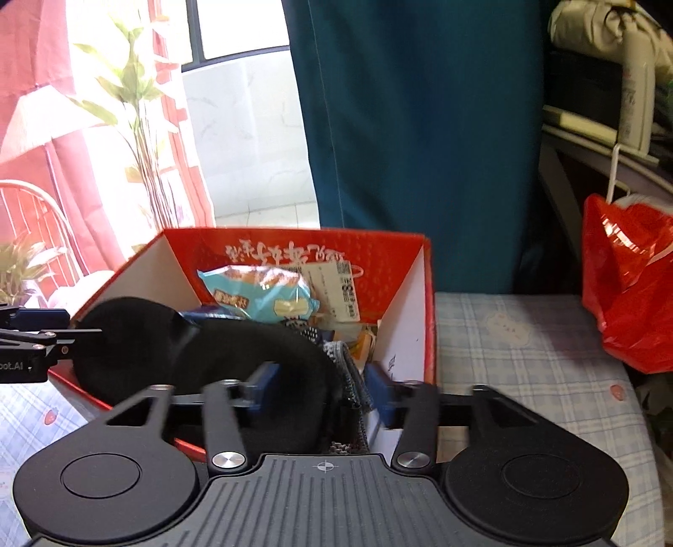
Measured in 3D, the distance from the spot at (98, 73) to the spot at (517, 374) is 95.4 cm.
Out of the spot at (517, 374) and the spot at (98, 73), the one further from the camera is the spot at (98, 73).
From the lens, the spot at (242, 189) is about 193.4 cm away.
The z-distance from the camera to the spot at (142, 312) is 21.3 cm.
The spot at (401, 414) is at a depth of 8.1 cm.
Measured from the camera, the spot at (389, 58) is 26.0 cm away.
